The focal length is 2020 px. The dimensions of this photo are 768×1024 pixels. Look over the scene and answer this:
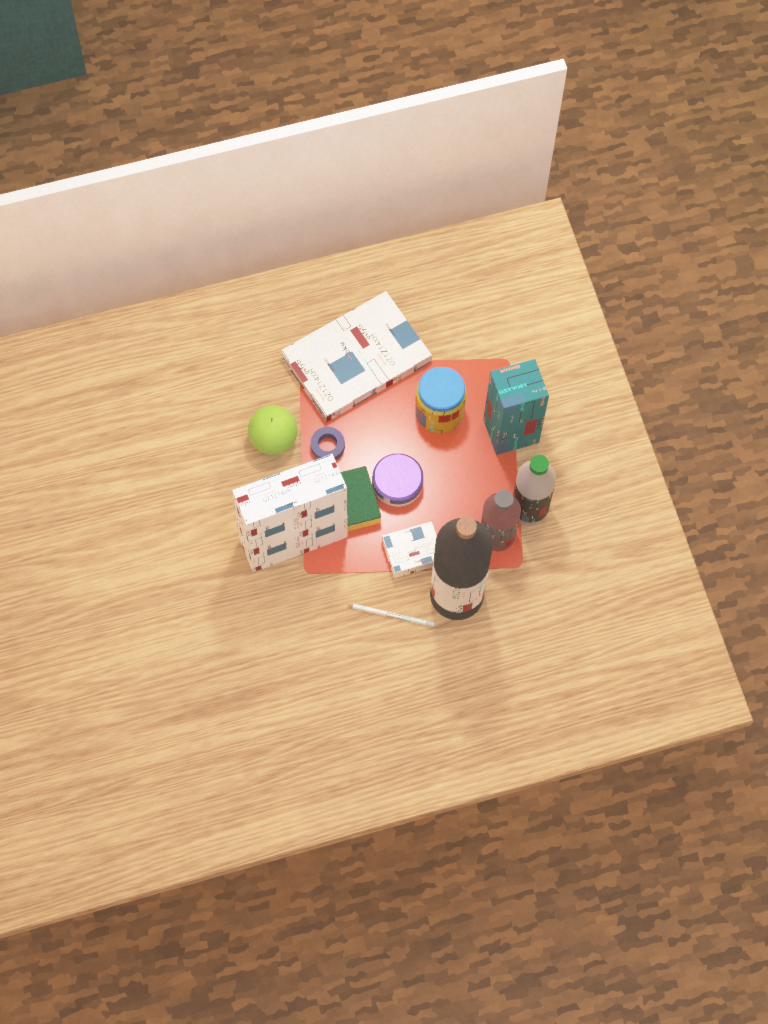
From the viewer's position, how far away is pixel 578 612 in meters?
3.285

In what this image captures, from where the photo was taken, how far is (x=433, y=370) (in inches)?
131.19

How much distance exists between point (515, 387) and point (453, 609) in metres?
0.368

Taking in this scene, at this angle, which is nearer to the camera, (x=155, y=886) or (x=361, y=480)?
(x=155, y=886)

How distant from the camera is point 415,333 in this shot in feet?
11.271

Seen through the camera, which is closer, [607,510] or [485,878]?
[607,510]

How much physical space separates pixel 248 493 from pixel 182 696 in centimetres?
35.9

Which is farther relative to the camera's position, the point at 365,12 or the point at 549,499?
the point at 365,12

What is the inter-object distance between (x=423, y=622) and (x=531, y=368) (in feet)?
1.461

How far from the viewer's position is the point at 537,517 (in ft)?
10.840

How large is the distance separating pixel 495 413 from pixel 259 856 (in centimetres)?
80.5

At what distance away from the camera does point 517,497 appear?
3.261 metres

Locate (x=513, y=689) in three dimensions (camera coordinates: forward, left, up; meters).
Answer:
(3.235, -0.208, -0.285)

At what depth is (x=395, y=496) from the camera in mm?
3315

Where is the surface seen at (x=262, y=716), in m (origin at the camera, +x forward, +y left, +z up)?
(3.214, 0.194, -0.326)

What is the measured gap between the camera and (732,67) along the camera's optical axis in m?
4.576

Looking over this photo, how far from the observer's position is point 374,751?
319.5 cm
